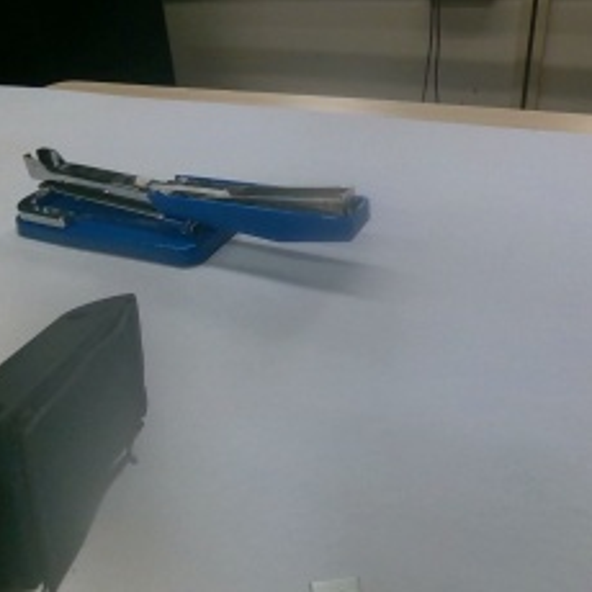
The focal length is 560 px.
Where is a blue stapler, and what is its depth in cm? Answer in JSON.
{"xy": [163, 222], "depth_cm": 29.1}
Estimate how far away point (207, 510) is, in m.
0.172
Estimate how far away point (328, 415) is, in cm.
19.8
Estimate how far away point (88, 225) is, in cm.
30.9
